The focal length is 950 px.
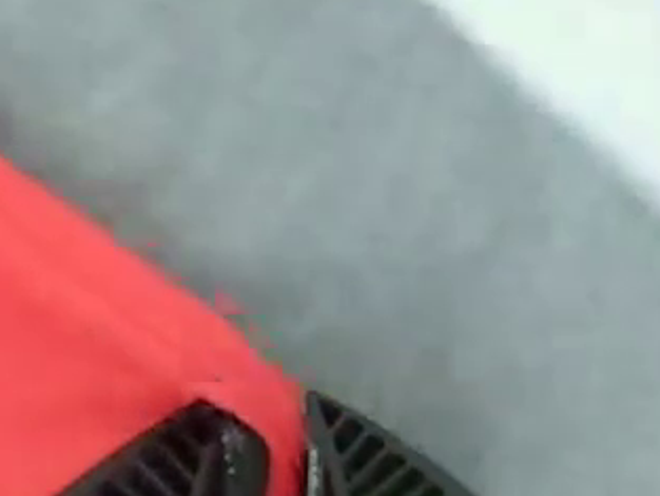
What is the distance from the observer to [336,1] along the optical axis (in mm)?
278

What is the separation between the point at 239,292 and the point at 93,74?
0.065 metres

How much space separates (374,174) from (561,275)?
71 millimetres

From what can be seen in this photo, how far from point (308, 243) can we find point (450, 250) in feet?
0.152

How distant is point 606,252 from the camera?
0.306 metres

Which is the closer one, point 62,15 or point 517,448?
point 62,15

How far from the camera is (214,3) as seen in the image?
25.8 centimetres

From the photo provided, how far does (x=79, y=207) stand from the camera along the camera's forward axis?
226mm

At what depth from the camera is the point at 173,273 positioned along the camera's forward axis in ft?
0.765

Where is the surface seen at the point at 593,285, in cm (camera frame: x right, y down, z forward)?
(8.3, 1.2, 30.0)

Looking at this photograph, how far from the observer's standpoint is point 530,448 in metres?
0.272

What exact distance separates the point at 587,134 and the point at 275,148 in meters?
0.115

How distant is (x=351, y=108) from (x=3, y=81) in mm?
95

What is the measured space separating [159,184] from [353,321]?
0.063 meters

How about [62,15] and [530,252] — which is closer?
[62,15]

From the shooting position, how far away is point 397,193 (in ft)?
0.891

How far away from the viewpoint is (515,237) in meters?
0.289

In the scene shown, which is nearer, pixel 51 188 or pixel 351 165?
pixel 51 188

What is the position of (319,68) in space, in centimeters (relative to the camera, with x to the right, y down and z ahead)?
(-0.3, -5.1, 26.9)

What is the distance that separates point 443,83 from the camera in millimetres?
290

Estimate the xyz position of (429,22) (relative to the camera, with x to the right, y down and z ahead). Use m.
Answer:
(0.031, -0.070, 0.293)
